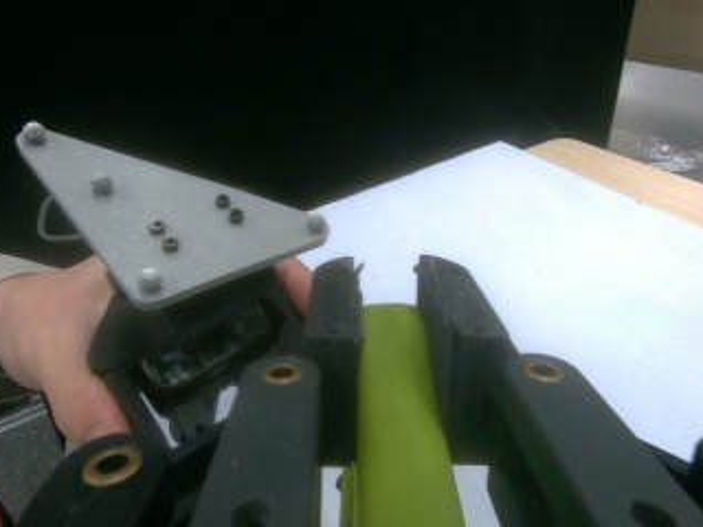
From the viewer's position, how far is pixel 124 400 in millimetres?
154

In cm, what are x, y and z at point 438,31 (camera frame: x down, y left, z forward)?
(-53.2, -19.9, 109.4)

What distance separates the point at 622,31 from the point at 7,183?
52.46 inches

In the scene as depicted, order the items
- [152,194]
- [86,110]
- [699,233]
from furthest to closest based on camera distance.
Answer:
[86,110] → [699,233] → [152,194]

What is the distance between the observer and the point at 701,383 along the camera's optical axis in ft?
0.90

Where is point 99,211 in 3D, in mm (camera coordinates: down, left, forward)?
(-15, 72, 135)

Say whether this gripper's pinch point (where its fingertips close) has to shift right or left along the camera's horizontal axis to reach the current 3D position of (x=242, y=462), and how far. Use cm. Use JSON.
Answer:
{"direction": "left", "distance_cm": 2.0}

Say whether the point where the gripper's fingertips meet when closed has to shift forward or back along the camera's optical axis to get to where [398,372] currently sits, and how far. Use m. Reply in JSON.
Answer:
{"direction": "back", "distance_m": 0.021}

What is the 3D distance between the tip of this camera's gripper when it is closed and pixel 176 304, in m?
0.09

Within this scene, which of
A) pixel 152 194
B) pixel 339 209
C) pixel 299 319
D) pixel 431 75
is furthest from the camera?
pixel 431 75

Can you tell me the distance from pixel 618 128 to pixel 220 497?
2314 millimetres

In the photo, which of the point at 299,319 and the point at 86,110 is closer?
the point at 299,319

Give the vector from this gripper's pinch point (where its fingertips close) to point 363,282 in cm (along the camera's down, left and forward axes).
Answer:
(0.9, -0.3, 28.8)

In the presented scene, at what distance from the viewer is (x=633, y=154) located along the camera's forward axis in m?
1.78

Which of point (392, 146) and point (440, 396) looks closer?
point (440, 396)

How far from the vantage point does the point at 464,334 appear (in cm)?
8.0

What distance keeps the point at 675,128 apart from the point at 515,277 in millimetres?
1991

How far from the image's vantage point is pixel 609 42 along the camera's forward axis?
1200 millimetres

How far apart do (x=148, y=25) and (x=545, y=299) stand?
0.70 metres

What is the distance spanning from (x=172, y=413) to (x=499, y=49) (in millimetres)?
1316

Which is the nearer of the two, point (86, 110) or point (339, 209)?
point (339, 209)

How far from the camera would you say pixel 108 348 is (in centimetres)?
15.9

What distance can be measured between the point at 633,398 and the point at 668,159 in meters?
1.81

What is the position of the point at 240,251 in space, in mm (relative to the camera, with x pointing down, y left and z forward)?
(-4, 34, 144)

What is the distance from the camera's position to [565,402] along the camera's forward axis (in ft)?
0.22

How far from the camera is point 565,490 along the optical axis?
5.5cm

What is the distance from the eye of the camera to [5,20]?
1.972 ft
